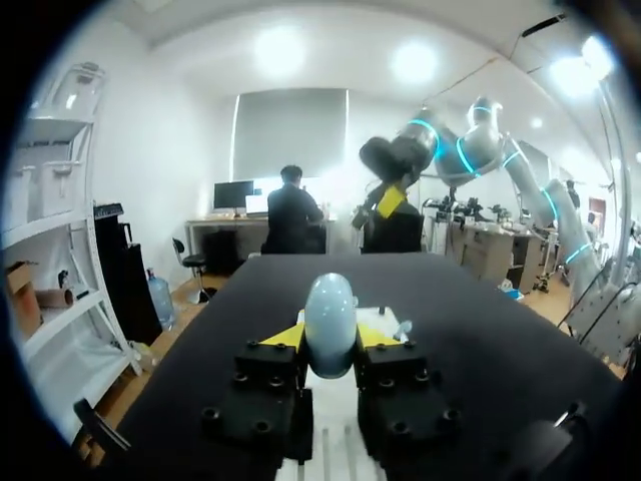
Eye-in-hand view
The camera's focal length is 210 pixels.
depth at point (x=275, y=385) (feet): 0.2
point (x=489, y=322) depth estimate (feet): 0.9
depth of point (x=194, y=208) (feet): 7.0
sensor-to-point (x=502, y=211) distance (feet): 6.3
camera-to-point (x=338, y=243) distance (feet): 9.0
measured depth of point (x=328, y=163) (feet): 8.4
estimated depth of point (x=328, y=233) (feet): 8.4
